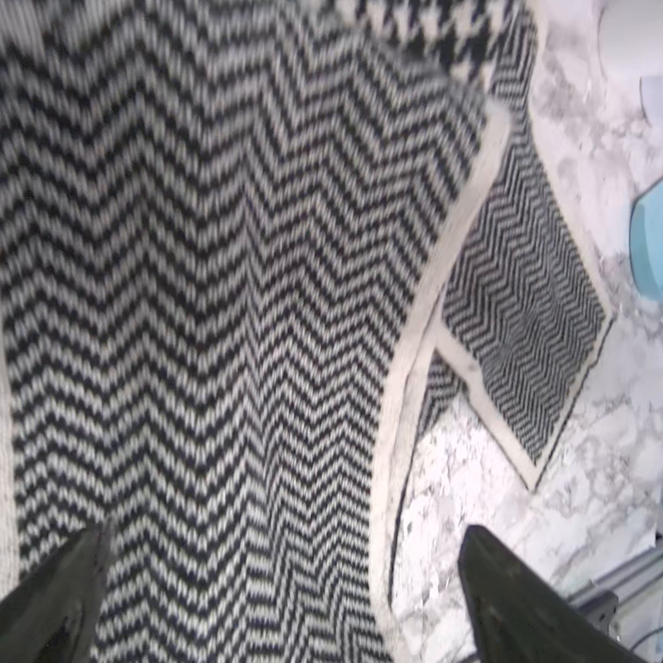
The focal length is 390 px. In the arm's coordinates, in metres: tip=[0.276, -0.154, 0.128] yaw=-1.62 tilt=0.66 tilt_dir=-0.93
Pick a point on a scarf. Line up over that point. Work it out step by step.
Scarf: at (194, 267)
Going straight down, the gripper lands at: (166, 428)
Error right in the picture ≈ 0.012 m
Error up in the picture ≈ 0.067 m
Picture right, in the arm's axes = (cos(yaw), sin(yaw)) = (cos(-1.62), sin(-1.62)) = (-0.049, -0.999)
Picture up, in the arm's axes = (-sin(yaw), cos(yaw)) = (0.999, -0.049)
Move = error right × picture right + error up × picture up = 0.012 × (-0.049, -0.999) + 0.067 × (0.999, -0.049) = (0.066, -0.015) m
New position = tip + move = (0.276, -0.154) + (0.066, -0.015) = (0.342, -0.169) m
Length of the move = √(0.066² + (-0.015)²) = 0.068 m
Lined up before the move (within 0.02 m)? 0.068 ≥ 0.02, so no
